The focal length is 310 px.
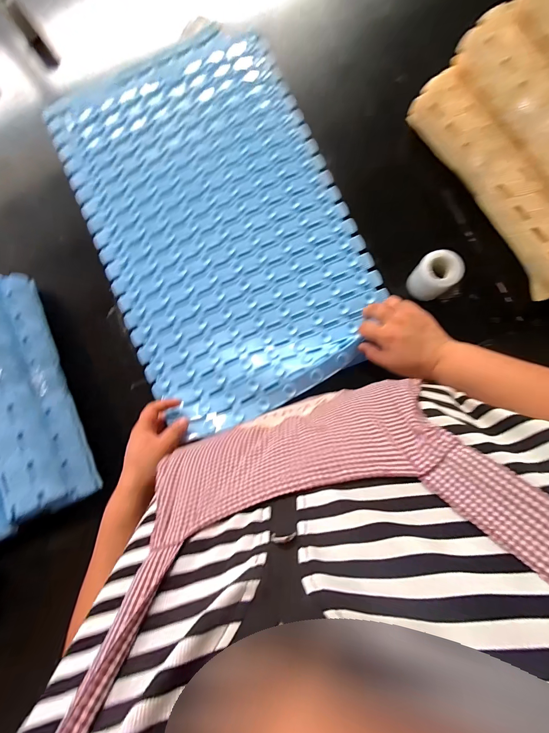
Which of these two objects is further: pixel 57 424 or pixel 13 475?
pixel 57 424

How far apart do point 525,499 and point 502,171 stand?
559 mm

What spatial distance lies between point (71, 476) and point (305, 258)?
20.58 inches

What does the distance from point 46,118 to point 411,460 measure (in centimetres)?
93.1

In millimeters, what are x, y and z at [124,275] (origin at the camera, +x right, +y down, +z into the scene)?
(-279, -168, 581)

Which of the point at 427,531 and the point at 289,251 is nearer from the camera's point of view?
the point at 427,531

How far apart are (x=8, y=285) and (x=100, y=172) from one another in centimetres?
27.8

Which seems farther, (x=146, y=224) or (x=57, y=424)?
(x=146, y=224)

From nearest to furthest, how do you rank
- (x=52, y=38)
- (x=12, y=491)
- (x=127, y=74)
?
(x=12, y=491) < (x=127, y=74) < (x=52, y=38)

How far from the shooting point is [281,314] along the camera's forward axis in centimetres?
53.8

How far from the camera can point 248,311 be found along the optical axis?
0.544 meters

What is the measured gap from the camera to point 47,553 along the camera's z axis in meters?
1.478

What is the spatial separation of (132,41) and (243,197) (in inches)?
26.63

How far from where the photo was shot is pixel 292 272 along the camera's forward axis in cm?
54.6

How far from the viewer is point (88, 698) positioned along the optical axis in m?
0.165

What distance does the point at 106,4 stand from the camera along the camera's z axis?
755 mm

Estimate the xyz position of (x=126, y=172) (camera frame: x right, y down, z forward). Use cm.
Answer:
(-28.8, -37.5, 60.8)

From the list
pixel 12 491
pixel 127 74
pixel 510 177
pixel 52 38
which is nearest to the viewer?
pixel 12 491

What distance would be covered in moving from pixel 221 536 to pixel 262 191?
1.850 ft

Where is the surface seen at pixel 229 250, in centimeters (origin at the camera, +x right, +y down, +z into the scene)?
(-8.0, -20.7, 56.0)

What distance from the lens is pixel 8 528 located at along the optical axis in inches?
16.53

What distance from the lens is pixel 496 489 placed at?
0.587ft

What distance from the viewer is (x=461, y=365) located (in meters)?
0.410
